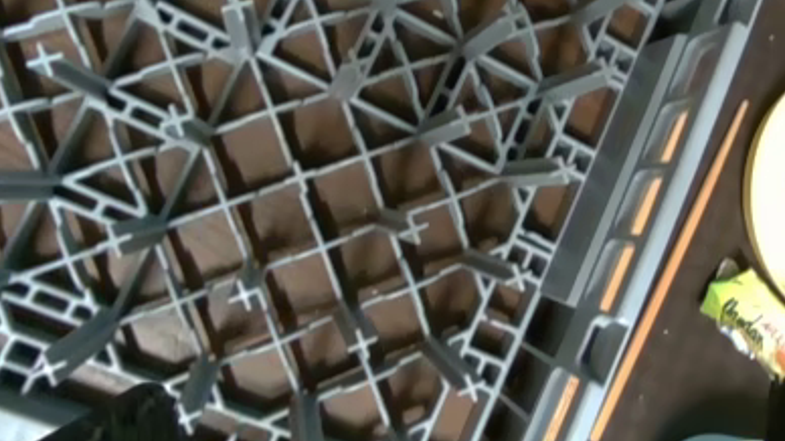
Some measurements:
[INFO] lateral gap from the fingertips to the wooden chopstick at column 733, row 130 (cm; positive means right): 18
[INFO] forward distance from the fingertips along the approach axis to the wooden chopstick at column 733, row 130 (cm): 33
